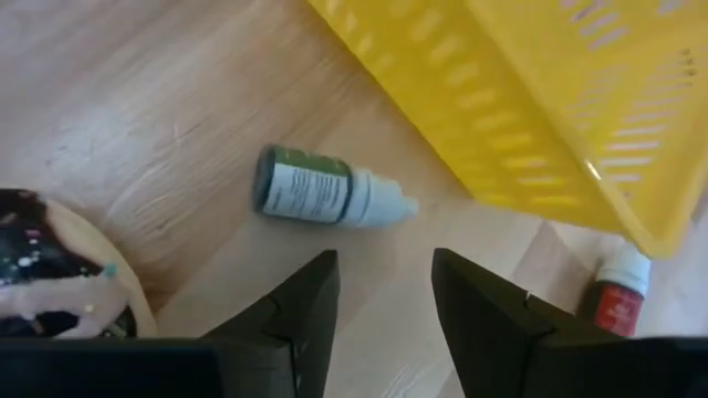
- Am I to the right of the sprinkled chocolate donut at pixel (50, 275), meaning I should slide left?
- yes
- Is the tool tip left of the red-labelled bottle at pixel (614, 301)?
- yes
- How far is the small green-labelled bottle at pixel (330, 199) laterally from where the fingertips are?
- 0.017 metres left
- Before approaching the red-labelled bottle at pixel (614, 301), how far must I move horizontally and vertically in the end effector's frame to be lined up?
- 0.092 metres right, then 0.030 metres down
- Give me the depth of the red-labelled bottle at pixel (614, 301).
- 0.141 metres
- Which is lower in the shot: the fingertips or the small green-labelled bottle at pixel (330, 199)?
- the fingertips
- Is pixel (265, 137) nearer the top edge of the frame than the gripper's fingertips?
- yes
